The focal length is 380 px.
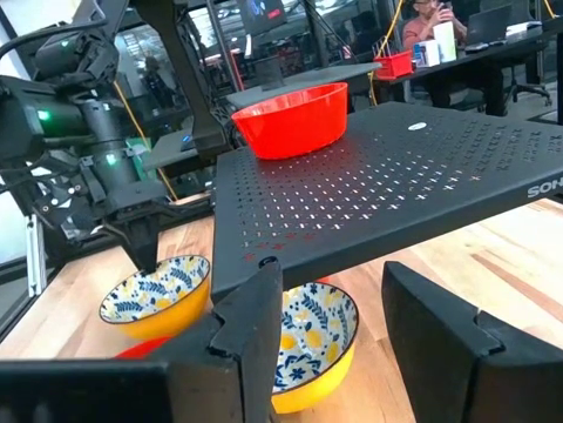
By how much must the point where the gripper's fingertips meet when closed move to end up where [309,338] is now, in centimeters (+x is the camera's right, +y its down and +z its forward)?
(0.9, 9.1, 22.0)

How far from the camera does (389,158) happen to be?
273 millimetres

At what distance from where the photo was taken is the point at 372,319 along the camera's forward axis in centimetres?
35.3

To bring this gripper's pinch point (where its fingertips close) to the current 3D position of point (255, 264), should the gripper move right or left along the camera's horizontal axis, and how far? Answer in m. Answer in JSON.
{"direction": "left", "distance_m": 0.027}

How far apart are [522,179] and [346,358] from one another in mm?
166

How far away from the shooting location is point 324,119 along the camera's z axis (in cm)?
35.1

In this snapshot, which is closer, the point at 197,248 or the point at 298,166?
the point at 298,166

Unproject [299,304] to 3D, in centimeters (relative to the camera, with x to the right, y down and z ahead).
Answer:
(1.7, 8.3, 34.0)

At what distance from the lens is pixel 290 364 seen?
0.315 metres

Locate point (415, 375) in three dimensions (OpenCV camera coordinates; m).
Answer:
(0.029, 0.036, 0.082)

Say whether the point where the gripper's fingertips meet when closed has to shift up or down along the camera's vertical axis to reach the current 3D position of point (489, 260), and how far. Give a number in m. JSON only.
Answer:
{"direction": "down", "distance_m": 0.030}

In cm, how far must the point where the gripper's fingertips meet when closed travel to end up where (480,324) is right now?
4.7

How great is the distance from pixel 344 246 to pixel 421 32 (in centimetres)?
254.9

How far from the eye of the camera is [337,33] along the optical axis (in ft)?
9.674

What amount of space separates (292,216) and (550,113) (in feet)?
9.958

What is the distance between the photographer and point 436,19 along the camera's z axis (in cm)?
224.0

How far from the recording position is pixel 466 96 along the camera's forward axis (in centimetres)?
265.4

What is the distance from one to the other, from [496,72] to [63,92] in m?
2.692

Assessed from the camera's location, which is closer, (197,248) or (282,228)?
(282,228)

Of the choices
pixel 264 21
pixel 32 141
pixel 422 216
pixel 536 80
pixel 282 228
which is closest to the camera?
pixel 422 216

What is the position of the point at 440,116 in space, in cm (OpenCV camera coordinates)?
(14.1, -8.3, 33.1)

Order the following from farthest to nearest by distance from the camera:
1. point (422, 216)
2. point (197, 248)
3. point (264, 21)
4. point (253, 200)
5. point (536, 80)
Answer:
point (536, 80)
point (264, 21)
point (197, 248)
point (253, 200)
point (422, 216)

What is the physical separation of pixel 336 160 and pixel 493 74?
262.9cm

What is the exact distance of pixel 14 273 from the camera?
76.2 cm

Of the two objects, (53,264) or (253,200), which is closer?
(253,200)

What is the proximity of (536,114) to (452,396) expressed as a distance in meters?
3.167

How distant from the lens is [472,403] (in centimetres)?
5.9
